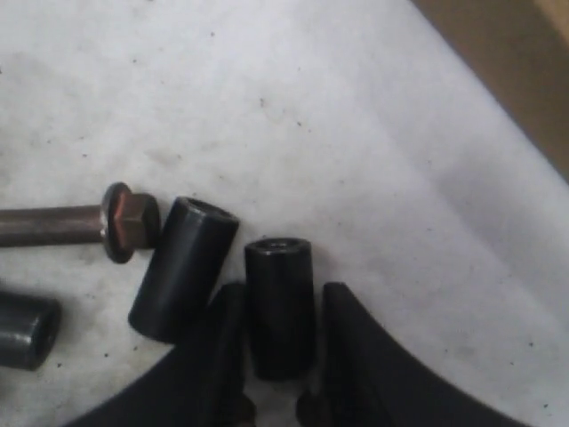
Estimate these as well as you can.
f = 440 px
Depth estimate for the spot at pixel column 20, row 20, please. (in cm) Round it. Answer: Maybe 11 cm.
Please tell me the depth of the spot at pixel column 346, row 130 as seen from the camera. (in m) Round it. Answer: Looks like 0.12 m.
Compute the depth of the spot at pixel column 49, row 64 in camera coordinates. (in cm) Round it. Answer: 11 cm from the camera.
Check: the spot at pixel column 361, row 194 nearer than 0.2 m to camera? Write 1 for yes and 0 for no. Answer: 1
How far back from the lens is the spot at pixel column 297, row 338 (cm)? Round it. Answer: Depth: 11 cm.
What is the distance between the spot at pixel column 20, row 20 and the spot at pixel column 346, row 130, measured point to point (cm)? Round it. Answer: ~9 cm
